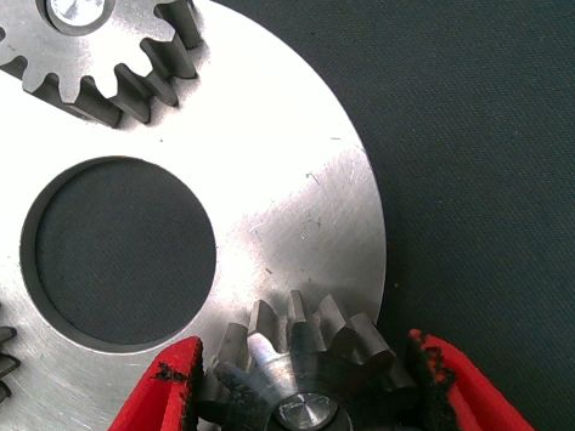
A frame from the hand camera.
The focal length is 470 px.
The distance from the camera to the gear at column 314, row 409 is 8.9 cm.
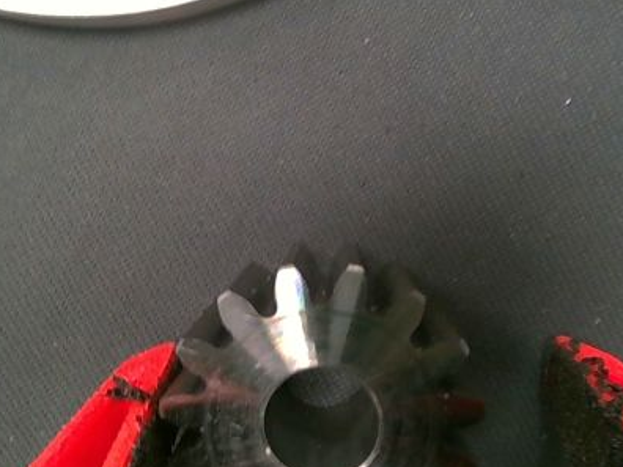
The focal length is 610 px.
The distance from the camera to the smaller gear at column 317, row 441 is 8.5 cm.
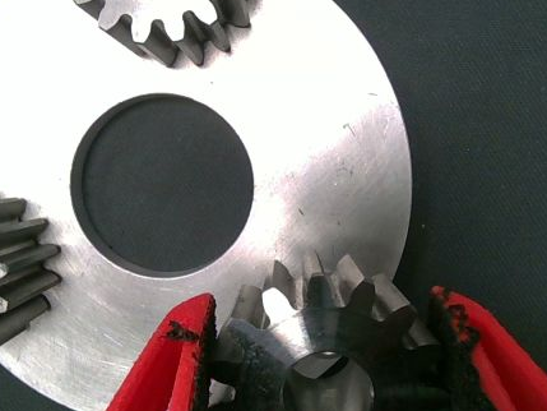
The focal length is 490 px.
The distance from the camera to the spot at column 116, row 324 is 14.1 cm.
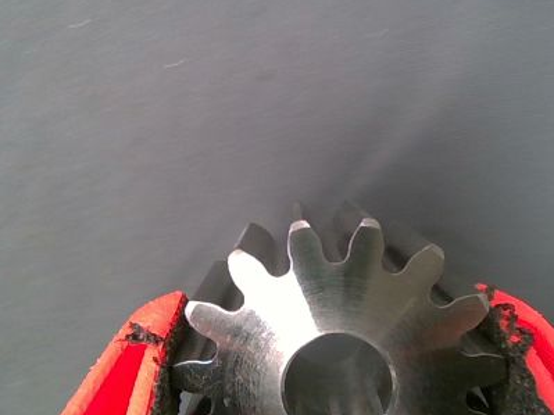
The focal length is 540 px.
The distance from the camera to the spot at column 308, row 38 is 13.3 cm.
